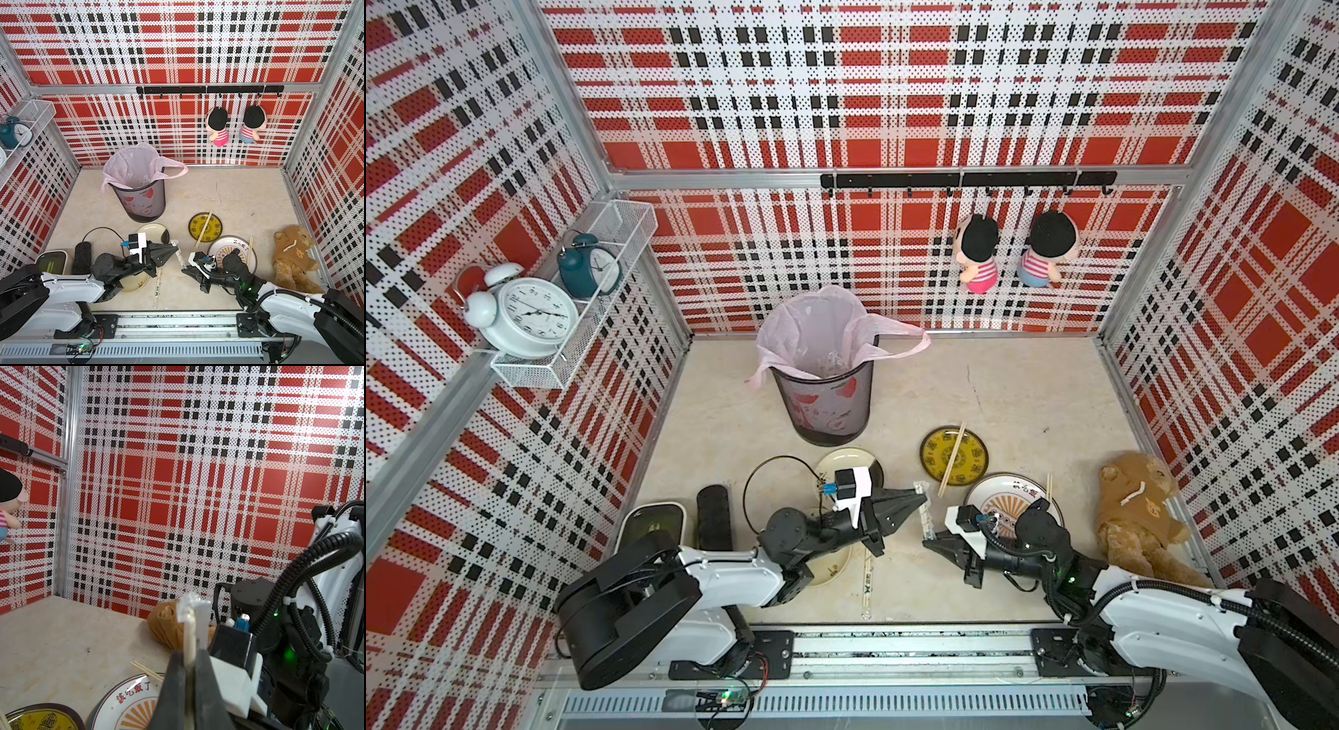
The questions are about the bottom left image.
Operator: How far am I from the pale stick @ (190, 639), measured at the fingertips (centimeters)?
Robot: 2.0 centimeters
